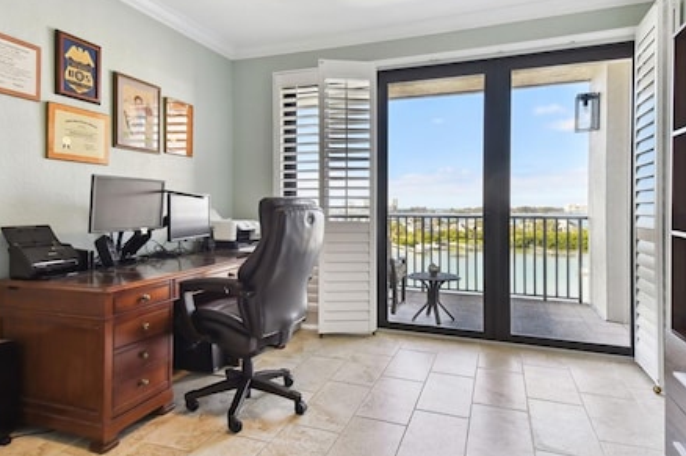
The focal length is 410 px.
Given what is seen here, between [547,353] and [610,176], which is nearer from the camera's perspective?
[547,353]

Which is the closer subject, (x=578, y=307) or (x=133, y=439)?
(x=133, y=439)

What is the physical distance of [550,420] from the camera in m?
2.21

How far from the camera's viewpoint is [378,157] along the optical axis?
3.60 m

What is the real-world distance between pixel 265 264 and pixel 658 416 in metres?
2.24

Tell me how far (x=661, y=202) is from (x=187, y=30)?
3660mm

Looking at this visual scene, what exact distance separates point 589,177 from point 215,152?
3.80 metres

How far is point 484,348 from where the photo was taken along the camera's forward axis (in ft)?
10.8

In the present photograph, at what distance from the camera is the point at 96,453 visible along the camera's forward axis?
189 centimetres

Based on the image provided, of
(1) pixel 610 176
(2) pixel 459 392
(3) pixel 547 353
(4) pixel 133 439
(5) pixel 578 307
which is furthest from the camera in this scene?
(5) pixel 578 307

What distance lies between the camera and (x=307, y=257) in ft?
7.45

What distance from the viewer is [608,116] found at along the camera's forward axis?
12.4ft

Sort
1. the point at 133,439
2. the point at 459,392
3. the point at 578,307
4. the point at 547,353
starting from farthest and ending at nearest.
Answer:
the point at 578,307 → the point at 547,353 → the point at 459,392 → the point at 133,439

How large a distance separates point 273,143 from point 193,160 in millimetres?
746

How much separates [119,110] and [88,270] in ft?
3.69

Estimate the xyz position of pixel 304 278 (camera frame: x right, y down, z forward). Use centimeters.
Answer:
(-22, 28, 233)

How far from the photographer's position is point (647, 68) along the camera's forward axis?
2.60 m

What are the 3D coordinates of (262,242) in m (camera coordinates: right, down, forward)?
(-0.41, 0.07, 2.06)

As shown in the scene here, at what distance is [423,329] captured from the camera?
3615mm

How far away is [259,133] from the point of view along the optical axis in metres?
3.93

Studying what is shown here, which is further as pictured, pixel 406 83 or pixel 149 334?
pixel 406 83

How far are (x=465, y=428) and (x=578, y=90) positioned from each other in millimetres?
3500

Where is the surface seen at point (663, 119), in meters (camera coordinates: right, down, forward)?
(1.94, -0.66, 2.49)
